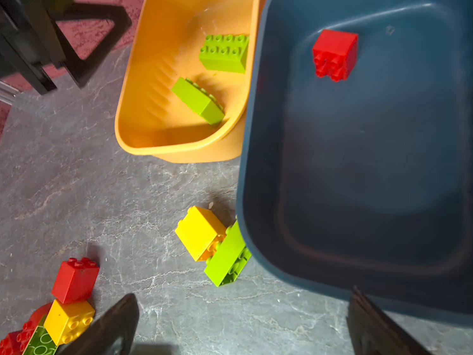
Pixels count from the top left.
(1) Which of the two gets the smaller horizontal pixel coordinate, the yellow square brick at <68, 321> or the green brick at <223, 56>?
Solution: the yellow square brick
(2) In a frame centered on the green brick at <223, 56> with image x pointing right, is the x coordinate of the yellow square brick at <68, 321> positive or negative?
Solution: negative
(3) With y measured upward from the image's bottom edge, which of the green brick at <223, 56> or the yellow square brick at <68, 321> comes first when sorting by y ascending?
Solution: the yellow square brick
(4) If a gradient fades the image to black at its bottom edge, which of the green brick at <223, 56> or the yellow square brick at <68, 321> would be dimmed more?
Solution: the yellow square brick
